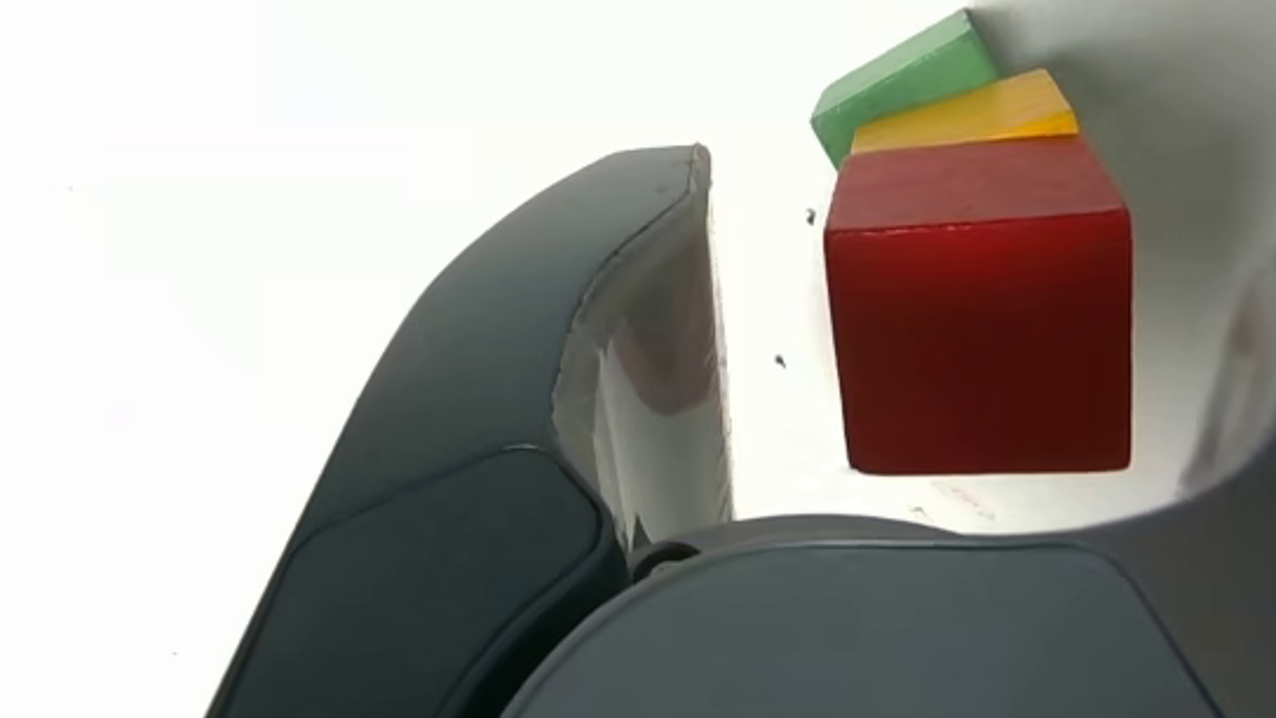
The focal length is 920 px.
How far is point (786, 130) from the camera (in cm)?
24.5
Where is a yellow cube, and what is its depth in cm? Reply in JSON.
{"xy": [1023, 104], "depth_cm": 17.1}
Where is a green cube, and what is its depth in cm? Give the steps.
Pixel: (946, 62)
Endpoints: (815, 133), (982, 42)
Span in pixels = √((982 - 815)² + (133 - 42)²) = 190 px
Physical span ≈ 4.0 cm
Distance = focal length × physical span / span in pixels = 920 × 4.0 / 190 = 19.4 cm
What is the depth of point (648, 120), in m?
0.25
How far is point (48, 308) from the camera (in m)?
0.33
